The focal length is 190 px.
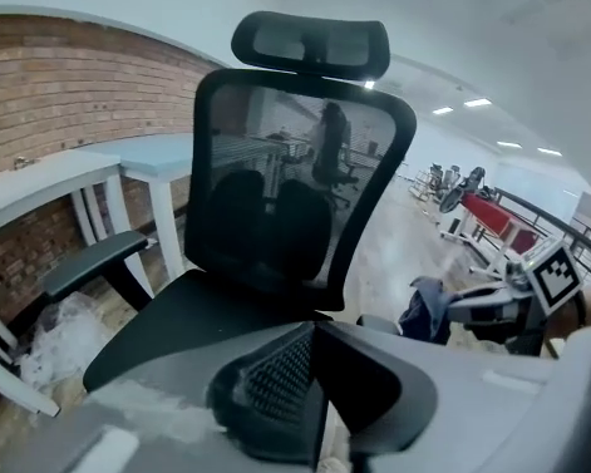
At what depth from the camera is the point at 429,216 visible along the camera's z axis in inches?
116.29

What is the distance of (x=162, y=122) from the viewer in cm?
114.6

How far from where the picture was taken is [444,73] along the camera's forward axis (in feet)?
4.689

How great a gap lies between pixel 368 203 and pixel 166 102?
163.8 centimetres

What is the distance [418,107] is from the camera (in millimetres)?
3346

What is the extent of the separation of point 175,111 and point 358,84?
1568 mm

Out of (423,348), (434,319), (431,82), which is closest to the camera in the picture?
(423,348)

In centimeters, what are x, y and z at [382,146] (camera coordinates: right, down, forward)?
(18.0, -19.1, 34.7)

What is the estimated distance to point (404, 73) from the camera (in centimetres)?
292.1

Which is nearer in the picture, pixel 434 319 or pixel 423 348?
pixel 423 348

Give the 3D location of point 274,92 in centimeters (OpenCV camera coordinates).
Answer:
(-5.3, -32.4, 36.0)

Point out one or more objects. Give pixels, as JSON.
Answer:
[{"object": "white desk", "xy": [19, 191]}]

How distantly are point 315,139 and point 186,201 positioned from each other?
1.752m

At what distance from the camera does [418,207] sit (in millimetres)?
3303

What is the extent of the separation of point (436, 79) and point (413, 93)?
2.024 ft

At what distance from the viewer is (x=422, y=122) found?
346.0 cm

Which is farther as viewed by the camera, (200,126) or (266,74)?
(200,126)

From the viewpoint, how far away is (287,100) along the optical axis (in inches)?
14.20
